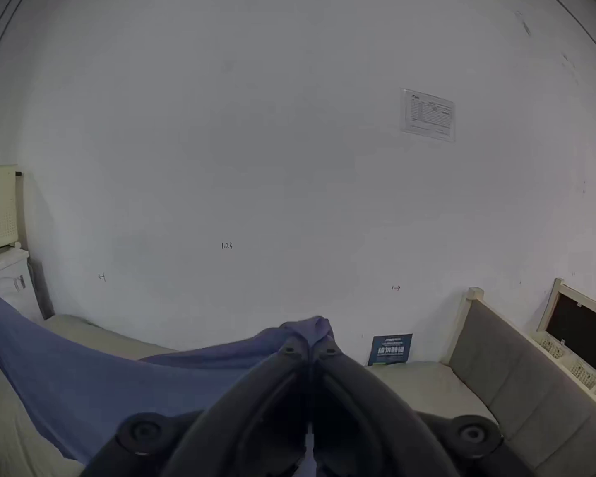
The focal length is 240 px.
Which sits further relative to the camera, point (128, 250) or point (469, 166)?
point (128, 250)

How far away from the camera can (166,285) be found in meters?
0.814

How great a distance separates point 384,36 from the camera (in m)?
0.604

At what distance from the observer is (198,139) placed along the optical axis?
0.705 meters

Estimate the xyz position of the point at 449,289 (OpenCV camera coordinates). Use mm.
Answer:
(606, 208, 805)

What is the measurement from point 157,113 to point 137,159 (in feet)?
0.598

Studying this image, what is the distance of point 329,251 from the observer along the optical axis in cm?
77.8

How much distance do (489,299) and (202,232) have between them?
1.242m

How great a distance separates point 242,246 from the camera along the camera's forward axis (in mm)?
778

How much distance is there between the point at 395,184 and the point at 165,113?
2.770ft

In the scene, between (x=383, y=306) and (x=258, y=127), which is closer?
(x=258, y=127)

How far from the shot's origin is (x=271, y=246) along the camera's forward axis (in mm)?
776

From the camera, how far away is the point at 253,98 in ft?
2.215

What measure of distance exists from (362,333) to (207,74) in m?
1.115

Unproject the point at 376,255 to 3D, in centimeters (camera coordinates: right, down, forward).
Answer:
(27.1, 6.0, 77.9)

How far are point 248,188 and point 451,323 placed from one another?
98.8cm

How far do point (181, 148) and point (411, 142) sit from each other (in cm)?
78.6

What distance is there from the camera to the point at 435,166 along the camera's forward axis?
0.708 m

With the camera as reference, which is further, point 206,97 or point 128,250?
point 128,250

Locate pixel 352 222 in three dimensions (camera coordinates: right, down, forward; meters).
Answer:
(0.178, -0.051, 0.757)

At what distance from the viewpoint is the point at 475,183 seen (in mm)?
714
